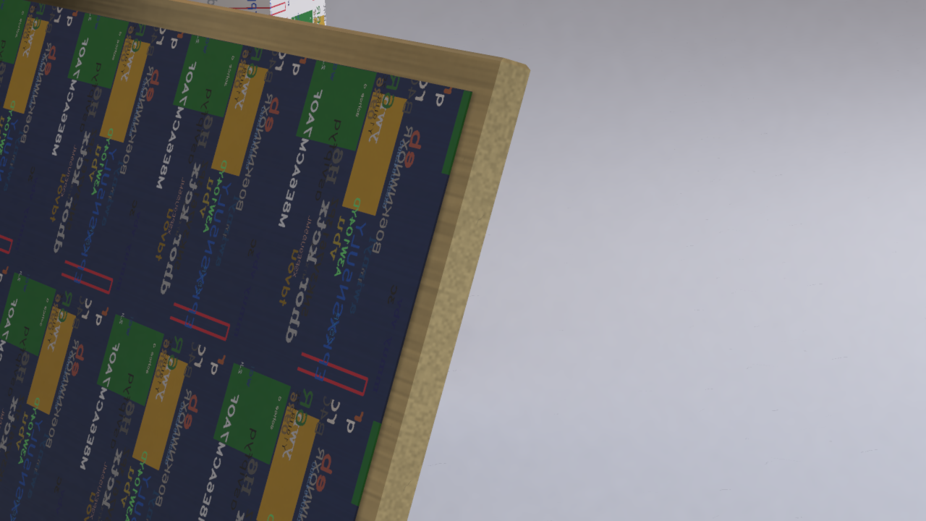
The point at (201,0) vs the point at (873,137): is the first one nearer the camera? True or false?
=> True
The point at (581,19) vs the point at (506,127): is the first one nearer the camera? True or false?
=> False
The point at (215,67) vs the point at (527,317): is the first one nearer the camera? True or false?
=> True
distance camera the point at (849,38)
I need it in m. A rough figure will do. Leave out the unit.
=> 2.4
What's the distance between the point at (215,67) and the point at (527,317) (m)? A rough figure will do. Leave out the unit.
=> 0.6
